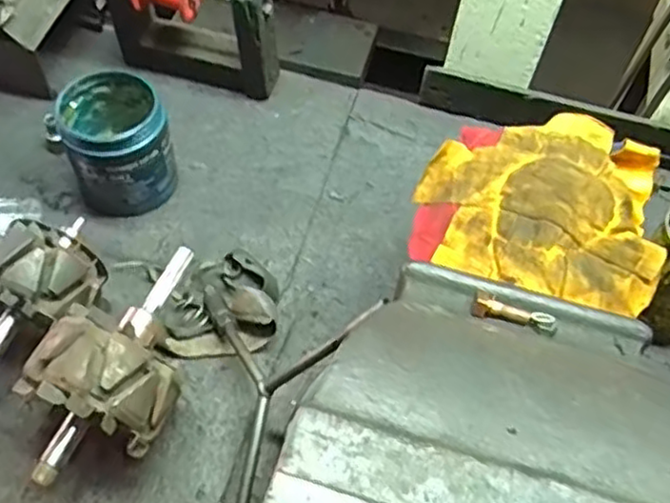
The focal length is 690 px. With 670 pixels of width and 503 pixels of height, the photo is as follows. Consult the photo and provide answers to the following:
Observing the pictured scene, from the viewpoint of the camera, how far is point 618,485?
0.272 meters

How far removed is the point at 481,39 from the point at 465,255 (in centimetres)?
45.1

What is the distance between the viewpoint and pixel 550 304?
0.405m

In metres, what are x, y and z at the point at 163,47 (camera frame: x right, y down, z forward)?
(-0.182, -0.216, 0.729)

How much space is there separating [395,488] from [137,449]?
11.08 inches

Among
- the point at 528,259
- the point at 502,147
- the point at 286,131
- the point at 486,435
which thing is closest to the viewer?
the point at 486,435

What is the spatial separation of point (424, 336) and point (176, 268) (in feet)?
0.921

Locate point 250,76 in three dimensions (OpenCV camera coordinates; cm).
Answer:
(-8.8, -18.2, 71.8)

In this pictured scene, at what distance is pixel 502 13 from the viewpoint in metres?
0.782

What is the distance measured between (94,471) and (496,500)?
37.0cm

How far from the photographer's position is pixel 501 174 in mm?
487

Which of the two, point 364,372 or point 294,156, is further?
point 294,156

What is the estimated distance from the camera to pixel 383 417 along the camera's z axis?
28.3cm

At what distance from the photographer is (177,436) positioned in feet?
1.765

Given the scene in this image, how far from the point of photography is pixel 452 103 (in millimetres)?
749

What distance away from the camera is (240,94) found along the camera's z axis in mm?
749

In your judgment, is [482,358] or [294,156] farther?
[294,156]

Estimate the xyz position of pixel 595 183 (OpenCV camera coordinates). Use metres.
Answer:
(0.181, -0.047, 0.478)

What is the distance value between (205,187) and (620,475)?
0.496 m

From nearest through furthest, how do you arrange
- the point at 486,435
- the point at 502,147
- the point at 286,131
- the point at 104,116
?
1. the point at 486,435
2. the point at 502,147
3. the point at 104,116
4. the point at 286,131

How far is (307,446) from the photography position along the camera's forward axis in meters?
0.268

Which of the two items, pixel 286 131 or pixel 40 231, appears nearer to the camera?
pixel 40 231

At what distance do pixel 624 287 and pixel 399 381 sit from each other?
22.5 centimetres
